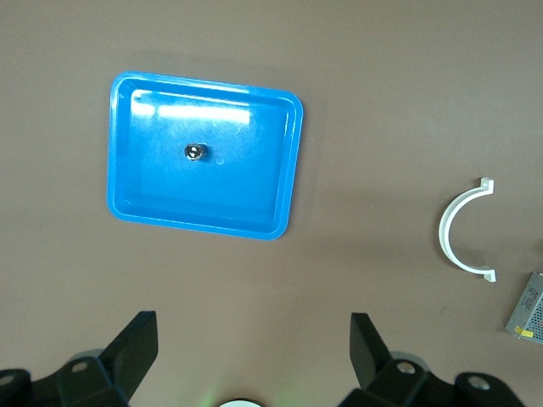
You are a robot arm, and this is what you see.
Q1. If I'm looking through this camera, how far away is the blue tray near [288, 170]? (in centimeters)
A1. Maybe 58.4 centimeters.

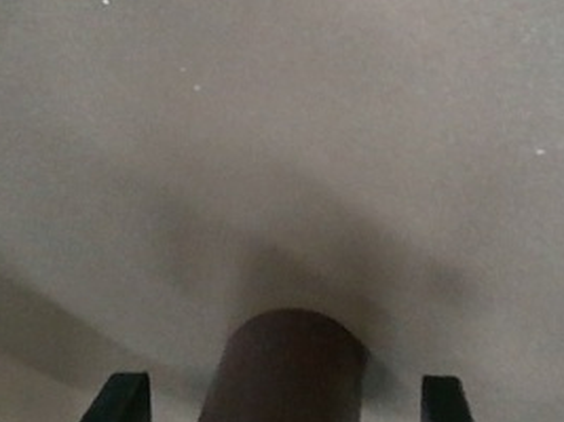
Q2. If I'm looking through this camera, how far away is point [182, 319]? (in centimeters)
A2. Maybe 16.8 centimeters.

